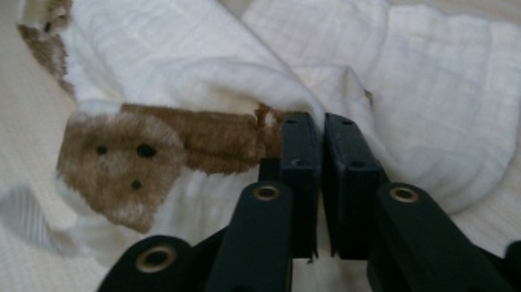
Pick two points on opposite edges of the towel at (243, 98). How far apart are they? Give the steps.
True size ≈ 18.6 cm
Edge pixels: (75, 98), (520, 98)
Size in pixels = 520 - 75 = 445 px
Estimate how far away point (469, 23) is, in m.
0.153
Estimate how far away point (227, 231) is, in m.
0.059
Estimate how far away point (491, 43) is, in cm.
14.6
